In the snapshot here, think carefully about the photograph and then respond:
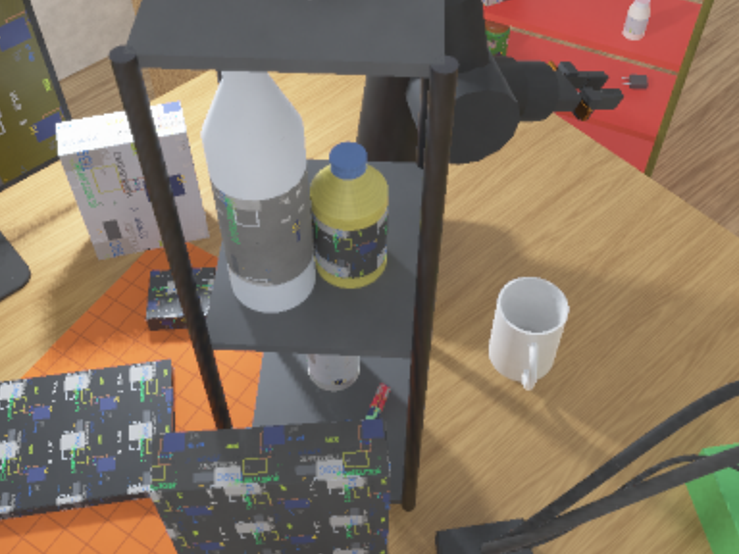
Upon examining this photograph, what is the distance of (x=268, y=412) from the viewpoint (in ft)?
3.549

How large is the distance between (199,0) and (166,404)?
64.1 cm

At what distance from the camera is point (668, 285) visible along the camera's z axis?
47.41 inches

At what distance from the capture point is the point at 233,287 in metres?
0.788

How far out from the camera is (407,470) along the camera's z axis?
0.937 metres

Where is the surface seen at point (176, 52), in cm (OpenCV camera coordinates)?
(-11.3, -13.1, 51.3)

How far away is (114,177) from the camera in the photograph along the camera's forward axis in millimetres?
1114

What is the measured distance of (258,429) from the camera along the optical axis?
762mm

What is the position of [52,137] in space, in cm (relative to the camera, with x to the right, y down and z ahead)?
(-42.1, -18.5, 117.5)

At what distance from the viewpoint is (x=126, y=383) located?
109.6 centimetres

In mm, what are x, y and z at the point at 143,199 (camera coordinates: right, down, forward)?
(-294, -101, 1157)

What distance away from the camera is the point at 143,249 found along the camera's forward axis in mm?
1235

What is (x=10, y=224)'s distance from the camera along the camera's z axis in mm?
1268

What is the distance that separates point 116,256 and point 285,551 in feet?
1.784
